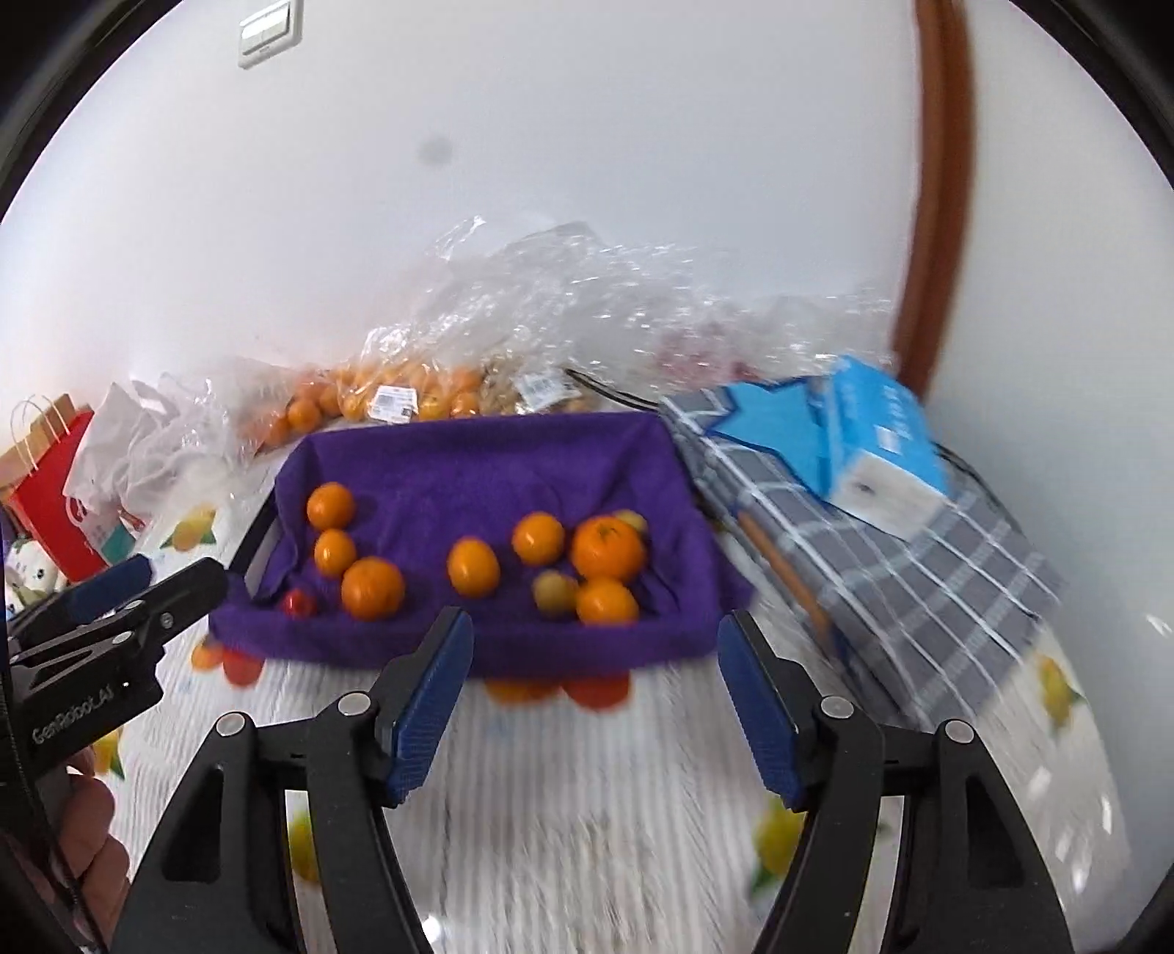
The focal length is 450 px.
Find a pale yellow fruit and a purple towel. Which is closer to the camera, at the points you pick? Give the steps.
Pale yellow fruit: at (554, 591), depth ≈ 25.6 cm
Purple towel: at (499, 454), depth ≈ 38.1 cm
Compare the depths: 25.6 < 38.1
Closer to the camera: pale yellow fruit
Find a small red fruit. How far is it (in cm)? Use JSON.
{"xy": [301, 602], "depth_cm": 24.2}
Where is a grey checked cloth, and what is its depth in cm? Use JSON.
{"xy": [916, 572], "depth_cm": 26.8}
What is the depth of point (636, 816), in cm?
18.1
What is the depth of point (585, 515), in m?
0.323
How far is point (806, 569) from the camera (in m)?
0.244
